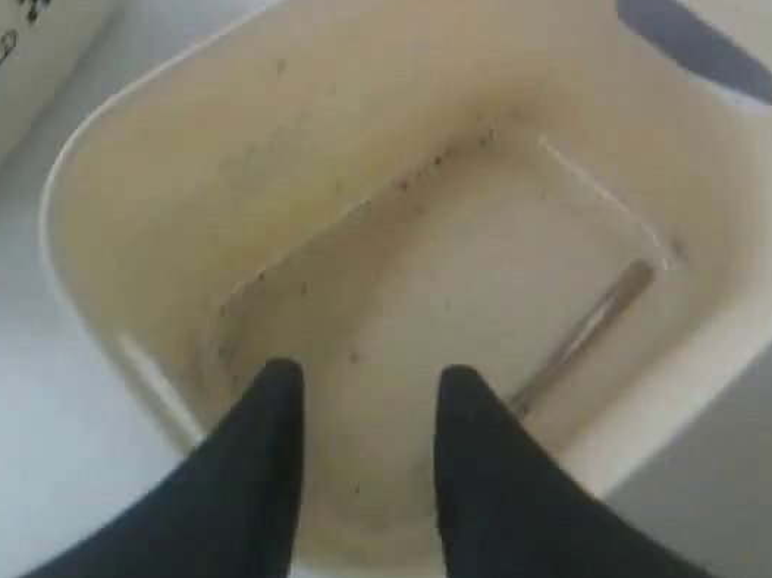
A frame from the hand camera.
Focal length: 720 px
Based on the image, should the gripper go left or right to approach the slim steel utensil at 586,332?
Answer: right
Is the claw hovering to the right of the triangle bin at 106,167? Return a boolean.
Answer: true
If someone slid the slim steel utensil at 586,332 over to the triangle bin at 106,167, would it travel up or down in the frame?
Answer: up
